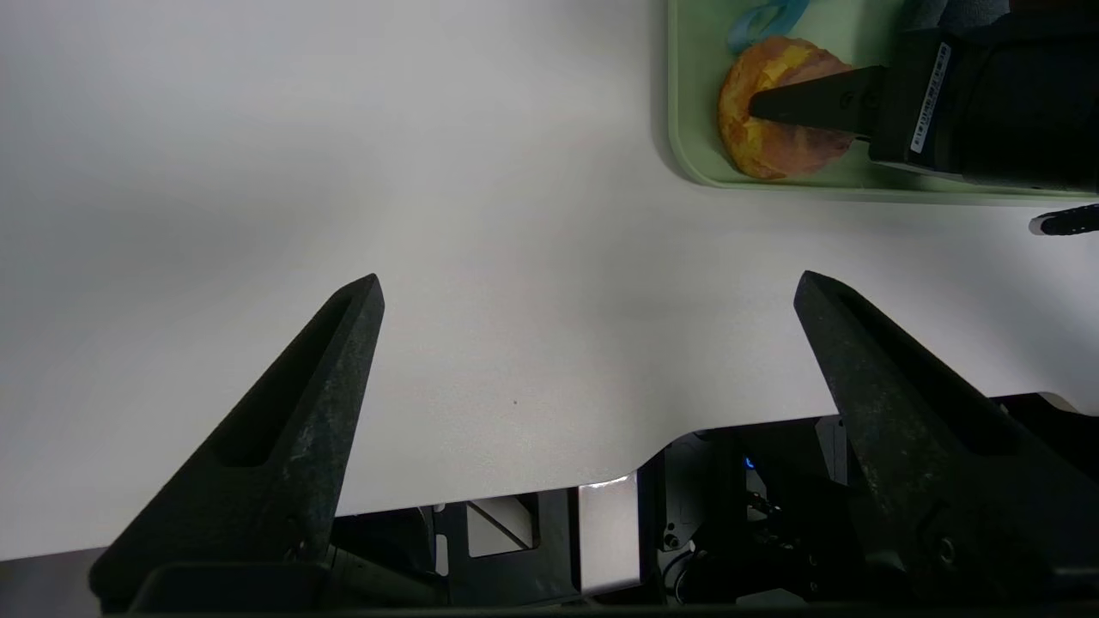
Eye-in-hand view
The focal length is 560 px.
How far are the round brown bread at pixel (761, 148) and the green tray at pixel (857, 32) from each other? 129 mm
